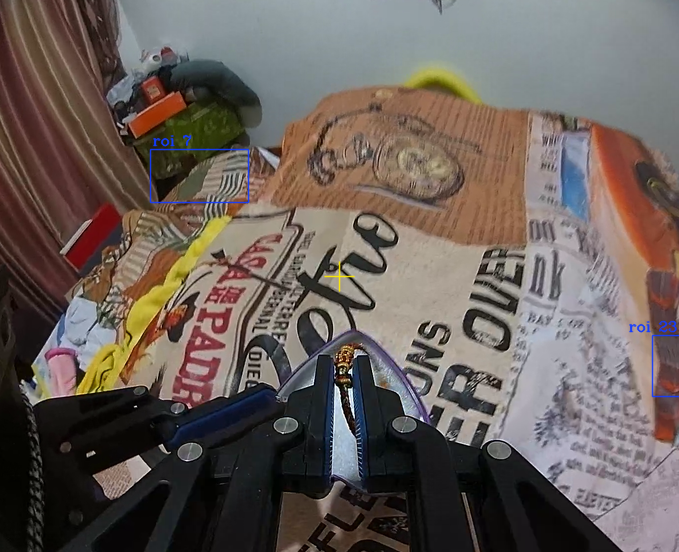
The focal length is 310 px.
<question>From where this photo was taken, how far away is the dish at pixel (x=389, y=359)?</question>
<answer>17.0 centimeters.</answer>
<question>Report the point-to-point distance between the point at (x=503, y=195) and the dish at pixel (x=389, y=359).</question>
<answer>31.5 centimeters.</answer>
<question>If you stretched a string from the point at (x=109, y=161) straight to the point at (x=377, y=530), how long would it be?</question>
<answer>188.4 centimeters.</answer>
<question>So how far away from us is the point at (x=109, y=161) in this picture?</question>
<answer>125.2 centimeters.</answer>
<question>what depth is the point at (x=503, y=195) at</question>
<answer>36.3 centimeters.</answer>
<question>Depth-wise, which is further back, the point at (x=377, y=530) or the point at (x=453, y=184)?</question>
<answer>The point at (x=453, y=184).</answer>
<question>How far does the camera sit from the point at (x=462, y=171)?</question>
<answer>40.4 centimeters.</answer>
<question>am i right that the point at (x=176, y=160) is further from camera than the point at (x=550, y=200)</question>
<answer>Yep.</answer>
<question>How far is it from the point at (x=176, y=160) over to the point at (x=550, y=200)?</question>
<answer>151.9 centimeters.</answer>
